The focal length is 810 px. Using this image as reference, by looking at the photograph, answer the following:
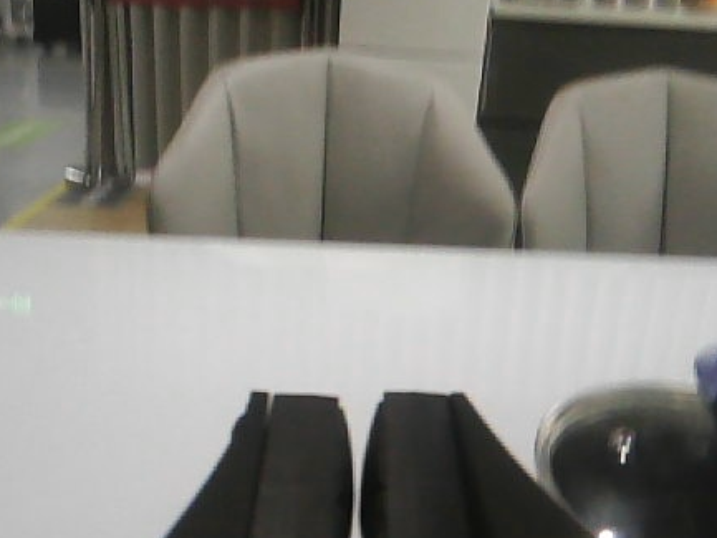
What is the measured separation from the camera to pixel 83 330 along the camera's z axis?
64.1 cm

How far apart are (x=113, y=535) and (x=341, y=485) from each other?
0.37 metres

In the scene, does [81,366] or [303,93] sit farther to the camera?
[303,93]

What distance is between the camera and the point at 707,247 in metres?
1.19

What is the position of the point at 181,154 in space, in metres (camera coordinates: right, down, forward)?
(-0.226, -0.145, 1.031)

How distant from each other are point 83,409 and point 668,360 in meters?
0.45

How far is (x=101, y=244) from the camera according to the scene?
0.82 metres

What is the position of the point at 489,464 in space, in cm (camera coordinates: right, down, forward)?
(1.4, 2.2, 9.0)

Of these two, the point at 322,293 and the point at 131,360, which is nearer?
the point at 131,360

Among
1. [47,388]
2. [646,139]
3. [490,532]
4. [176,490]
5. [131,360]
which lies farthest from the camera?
[646,139]

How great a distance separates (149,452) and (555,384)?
0.974ft

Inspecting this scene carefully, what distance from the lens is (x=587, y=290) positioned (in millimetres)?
802

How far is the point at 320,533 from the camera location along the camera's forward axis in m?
0.08

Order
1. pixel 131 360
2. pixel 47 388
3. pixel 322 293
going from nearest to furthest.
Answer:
pixel 47 388 → pixel 131 360 → pixel 322 293

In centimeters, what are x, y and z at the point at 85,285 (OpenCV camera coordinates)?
(-24.2, 1.5, 72.0)

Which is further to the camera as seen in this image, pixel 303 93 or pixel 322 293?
pixel 303 93

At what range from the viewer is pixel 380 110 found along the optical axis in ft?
3.73

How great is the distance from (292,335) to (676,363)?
0.31 m

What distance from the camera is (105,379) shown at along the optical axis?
0.57 meters

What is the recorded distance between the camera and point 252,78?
1.11 metres

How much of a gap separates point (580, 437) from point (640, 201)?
0.88m

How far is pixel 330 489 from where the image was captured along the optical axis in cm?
8.9

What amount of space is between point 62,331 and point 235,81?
56.3 cm
